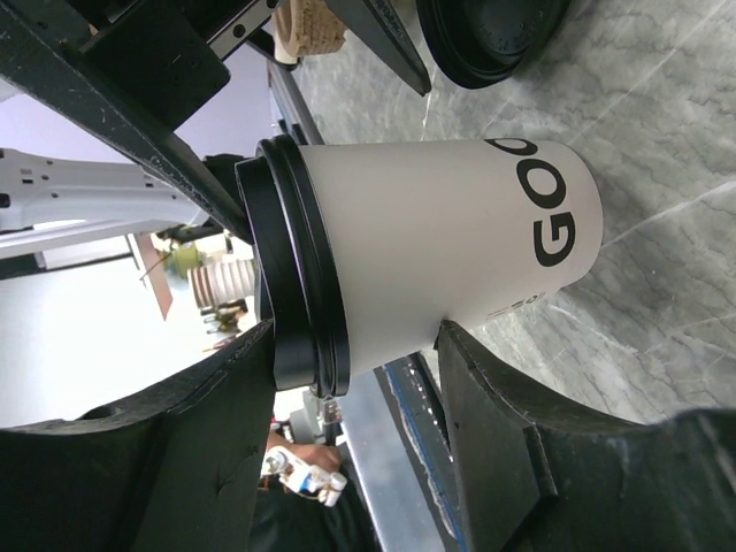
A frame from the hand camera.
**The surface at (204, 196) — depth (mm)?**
That's 165 millimetres.

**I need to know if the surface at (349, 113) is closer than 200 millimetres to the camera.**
no

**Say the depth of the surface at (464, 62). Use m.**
Its depth is about 0.201 metres.

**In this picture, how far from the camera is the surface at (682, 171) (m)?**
The depth is 0.129 metres.

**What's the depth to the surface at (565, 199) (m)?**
About 0.152 metres from the camera.

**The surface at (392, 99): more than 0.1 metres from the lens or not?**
yes

